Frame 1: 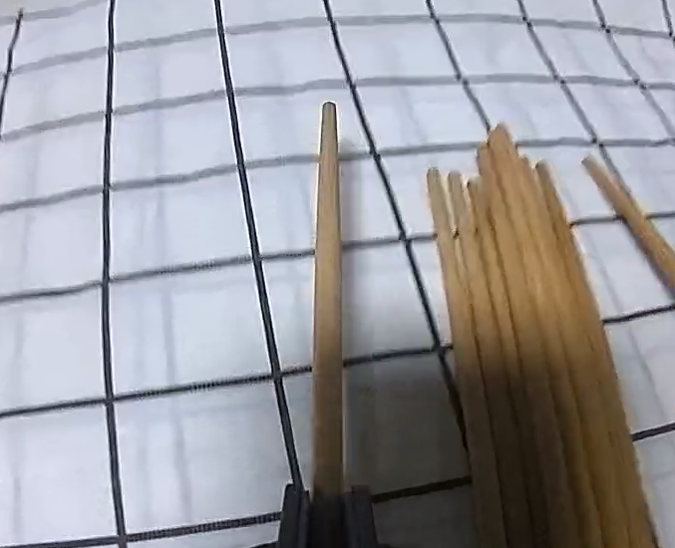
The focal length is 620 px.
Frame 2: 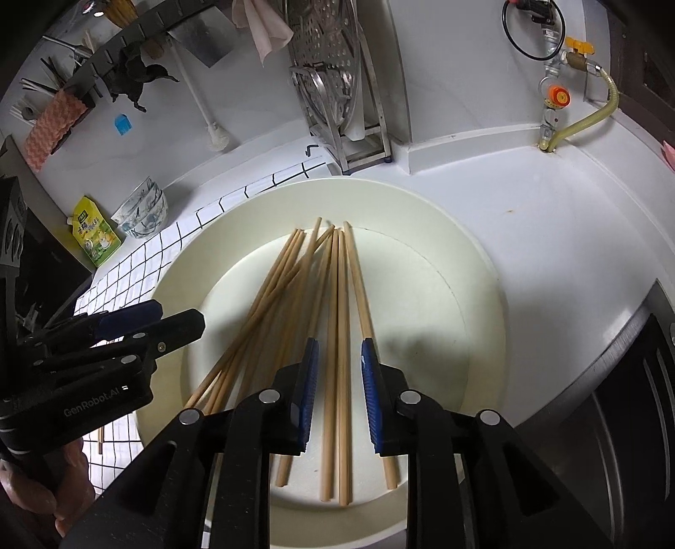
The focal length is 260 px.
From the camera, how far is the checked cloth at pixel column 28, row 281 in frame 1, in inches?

6.9 inches

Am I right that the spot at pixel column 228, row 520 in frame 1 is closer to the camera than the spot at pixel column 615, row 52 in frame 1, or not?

yep

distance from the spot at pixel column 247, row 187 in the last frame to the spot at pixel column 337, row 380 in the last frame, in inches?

12.4 inches

